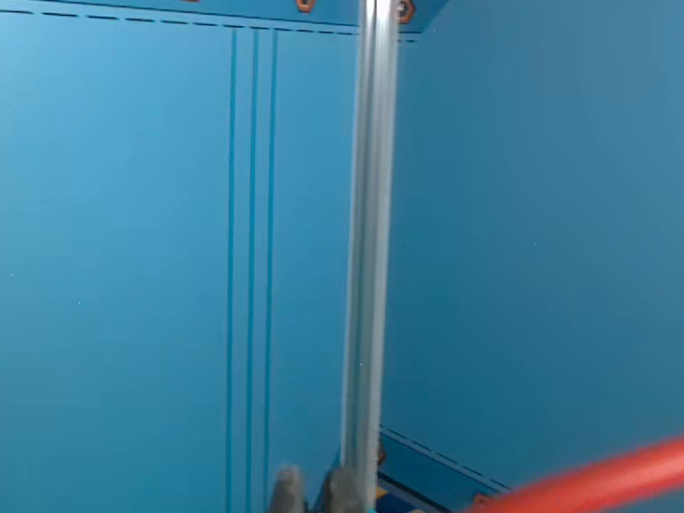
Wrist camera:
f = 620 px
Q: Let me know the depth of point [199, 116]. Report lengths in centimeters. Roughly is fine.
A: 71 centimeters.
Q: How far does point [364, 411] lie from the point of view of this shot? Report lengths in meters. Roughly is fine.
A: 1.08 meters.
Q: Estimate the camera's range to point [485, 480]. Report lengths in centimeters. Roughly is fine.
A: 98 centimeters.
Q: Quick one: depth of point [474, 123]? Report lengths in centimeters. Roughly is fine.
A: 86 centimeters.
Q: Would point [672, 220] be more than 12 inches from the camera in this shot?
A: Yes.
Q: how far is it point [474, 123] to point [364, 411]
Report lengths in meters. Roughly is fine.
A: 0.48 meters.
